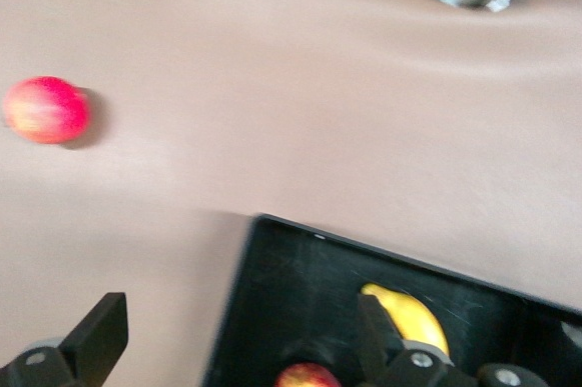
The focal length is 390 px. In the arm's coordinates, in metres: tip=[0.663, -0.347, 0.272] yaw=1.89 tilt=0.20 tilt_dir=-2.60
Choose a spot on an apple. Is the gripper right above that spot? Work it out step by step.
Apple: pixel (306, 383)
Going straight down, the gripper lands at: (269, 250)
Error right in the picture ≈ 0.034 m
Error up in the picture ≈ -0.122 m
Picture right, in the arm's axes = (cos(yaw), sin(yaw)) = (cos(1.89), sin(1.89)) = (-0.314, 0.949)
Picture up, in the arm's axes = (-sin(yaw), cos(yaw)) = (-0.949, -0.314)
Move = error right × picture right + error up × picture up = 0.034 × (-0.314, 0.949) + (-0.122) × (-0.949, -0.314) = (0.105, 0.071) m
New position = tip + move = (0.663, -0.347) + (0.105, 0.071) = (0.768, -0.276) m
Distance to move = √(0.105² + 0.071²) = 0.127 m
Lined up (within 0.02 m)? 0.127 ≥ 0.02, so no
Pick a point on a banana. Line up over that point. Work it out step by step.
Banana: pixel (415, 321)
Going straight down, the gripper lands at: (269, 250)
Error right in the picture ≈ 0.147 m
Error up in the picture ≈ -0.071 m
Picture right, in the arm's axes = (cos(yaw), sin(yaw)) = (cos(1.89), sin(1.89)) = (-0.314, 0.949)
Picture up, in the arm's axes = (-sin(yaw), cos(yaw)) = (-0.949, -0.314)
Move = error right × picture right + error up × picture up = 0.147 × (-0.314, 0.949) + (-0.071) × (-0.949, -0.314) = (0.021, 0.162) m
New position = tip + move = (0.663, -0.347) + (0.021, 0.162) = (0.684, -0.185) m
Distance to move = √(0.021² + 0.162²) = 0.163 m
Lined up already (within 0.02 m)? 0.163 ≥ 0.02, so no
